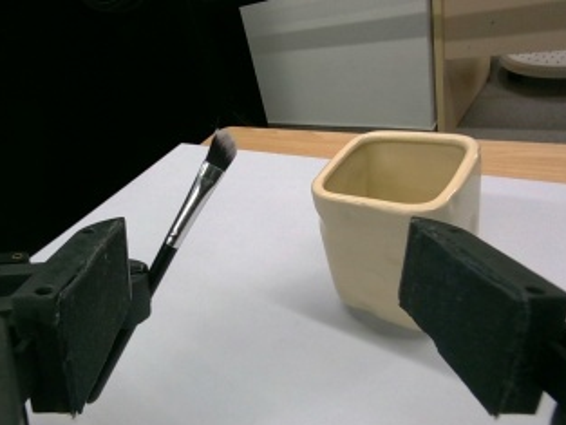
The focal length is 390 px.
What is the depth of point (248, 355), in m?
0.289
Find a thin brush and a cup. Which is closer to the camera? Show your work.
Thin brush: pixel (221, 152), depth ≈ 16.1 cm
Cup: pixel (400, 176), depth ≈ 27.5 cm
Comparison: 16.1 < 27.5
Answer: thin brush
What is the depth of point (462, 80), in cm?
147.6
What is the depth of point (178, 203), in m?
0.503
